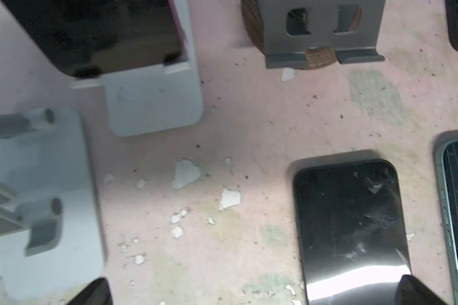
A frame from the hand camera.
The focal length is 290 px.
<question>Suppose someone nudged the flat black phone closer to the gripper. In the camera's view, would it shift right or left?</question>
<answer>left</answer>
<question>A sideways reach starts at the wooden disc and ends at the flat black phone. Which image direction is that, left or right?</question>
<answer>right</answer>
